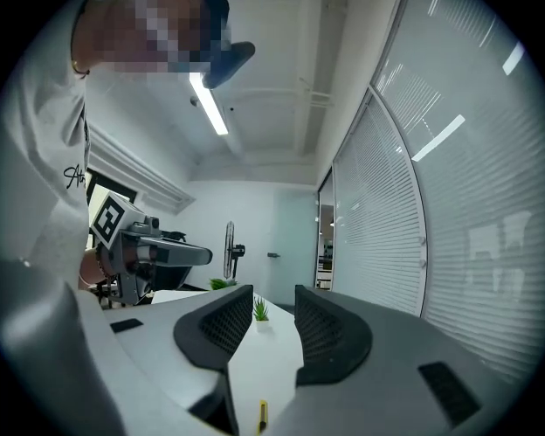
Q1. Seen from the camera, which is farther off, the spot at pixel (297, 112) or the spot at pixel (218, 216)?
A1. the spot at pixel (218, 216)

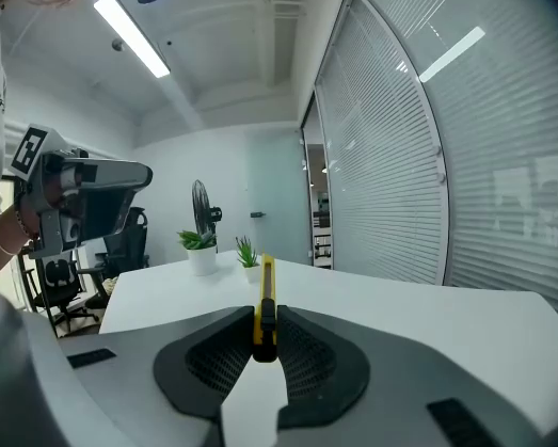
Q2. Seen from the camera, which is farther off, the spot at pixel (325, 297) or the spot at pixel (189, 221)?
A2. the spot at pixel (189, 221)

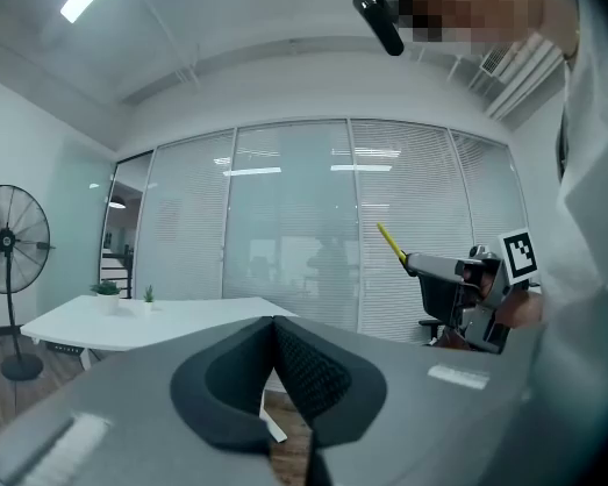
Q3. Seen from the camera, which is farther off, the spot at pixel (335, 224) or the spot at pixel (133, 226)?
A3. the spot at pixel (133, 226)

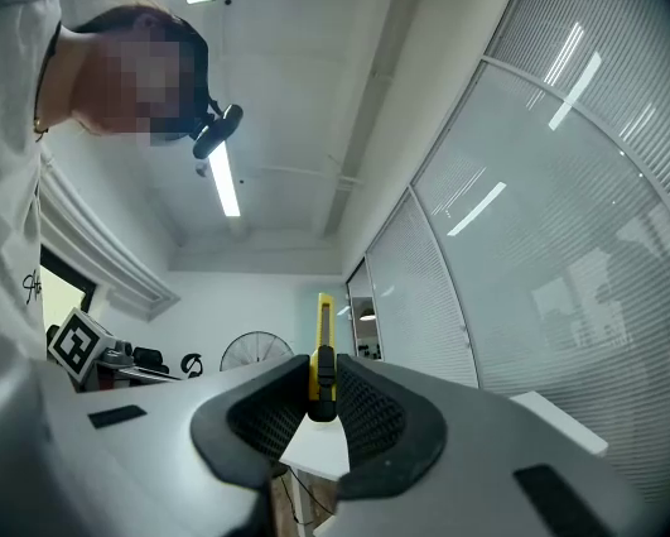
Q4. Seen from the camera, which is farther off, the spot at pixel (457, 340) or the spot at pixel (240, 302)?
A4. the spot at pixel (240, 302)

